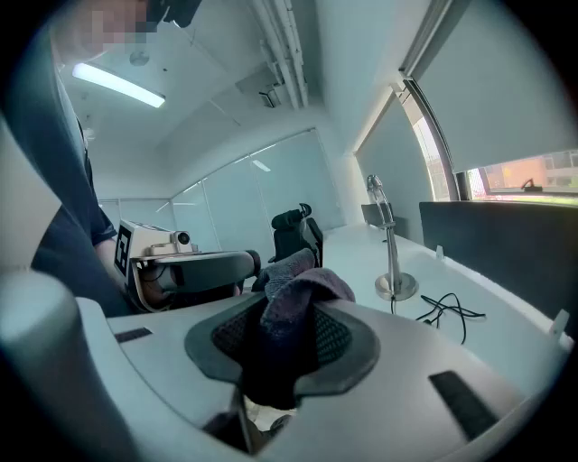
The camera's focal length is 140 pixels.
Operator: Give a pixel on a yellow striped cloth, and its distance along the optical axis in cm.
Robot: No yellow striped cloth in view, so I can't say.
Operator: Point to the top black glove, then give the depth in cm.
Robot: I can't spot any top black glove.
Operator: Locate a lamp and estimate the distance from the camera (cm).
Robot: x=389, y=244, 39 centimeters
